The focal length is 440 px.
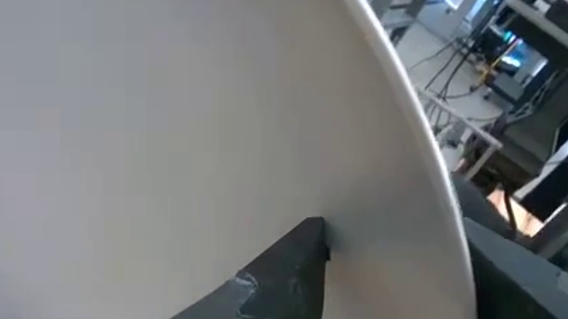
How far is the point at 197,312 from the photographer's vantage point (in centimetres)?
6.3

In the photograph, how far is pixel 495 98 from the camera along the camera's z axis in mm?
3266

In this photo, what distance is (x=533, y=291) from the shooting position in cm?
6.3

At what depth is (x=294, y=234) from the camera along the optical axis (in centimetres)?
9.4

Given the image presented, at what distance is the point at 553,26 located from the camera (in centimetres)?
85.4

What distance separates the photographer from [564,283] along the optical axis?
6.5cm

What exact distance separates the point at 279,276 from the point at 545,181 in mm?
1118

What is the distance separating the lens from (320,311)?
9.8cm

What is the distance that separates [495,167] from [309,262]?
51.5cm

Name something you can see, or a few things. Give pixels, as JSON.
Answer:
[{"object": "grey plate", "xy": [152, 103]}]

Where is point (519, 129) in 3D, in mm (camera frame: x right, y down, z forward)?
(280, -36, 488)

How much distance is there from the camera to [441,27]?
11.983 ft

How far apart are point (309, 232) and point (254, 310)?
0.110ft

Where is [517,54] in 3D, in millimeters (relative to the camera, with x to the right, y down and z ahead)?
(1843, -830, 3254)

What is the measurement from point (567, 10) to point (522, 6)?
9.2cm
